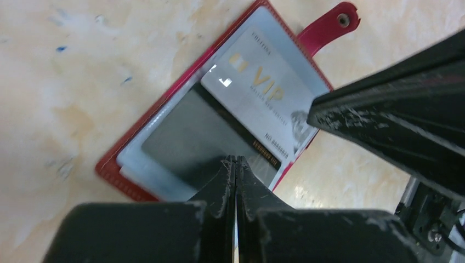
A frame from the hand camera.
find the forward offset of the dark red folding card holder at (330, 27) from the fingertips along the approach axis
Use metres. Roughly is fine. roughly 0.08 meters
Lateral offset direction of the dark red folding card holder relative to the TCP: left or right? right
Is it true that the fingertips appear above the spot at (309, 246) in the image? yes
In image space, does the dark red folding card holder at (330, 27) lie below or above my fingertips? above
